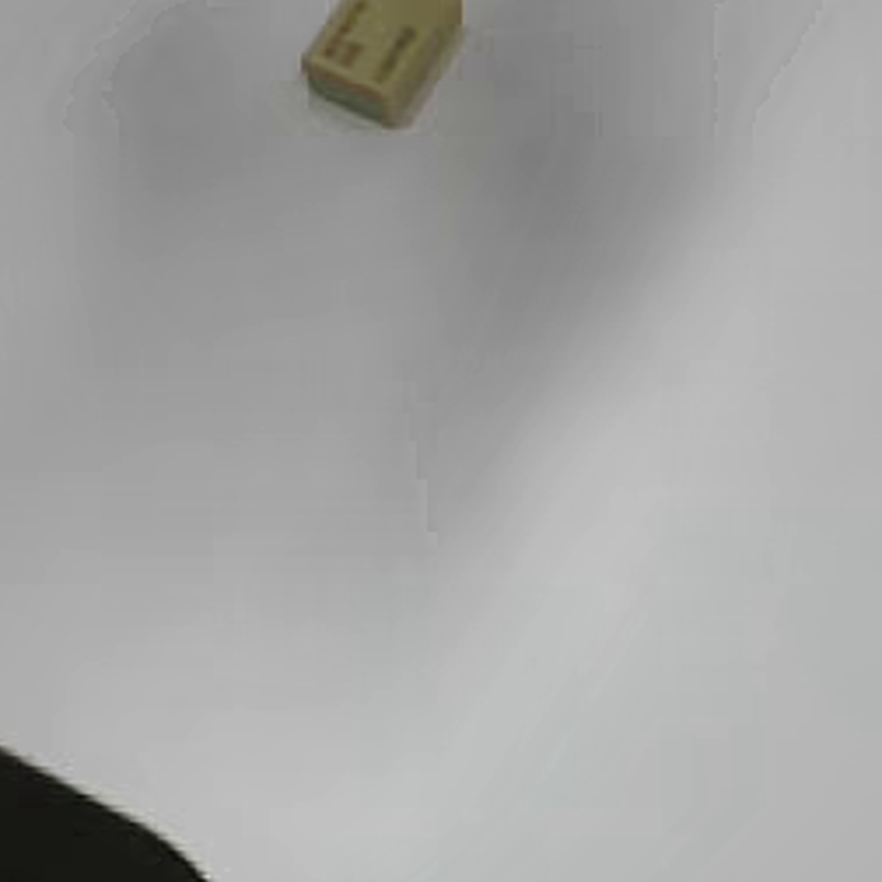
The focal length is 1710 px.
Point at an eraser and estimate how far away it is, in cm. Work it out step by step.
Position in the image: (393, 26)
Edge pixels: (340, 8), (437, 71)
Size in pixels = sqrt((437 - 340)^2 + (71 - 8)^2) = 116 px
Physical size: about 2.3 cm
Depth = focal length * physical size / size in pixels = 1710 * 2.3 / 116 = 33.9 cm
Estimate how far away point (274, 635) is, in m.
0.33
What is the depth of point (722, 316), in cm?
35.6
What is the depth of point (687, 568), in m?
0.34
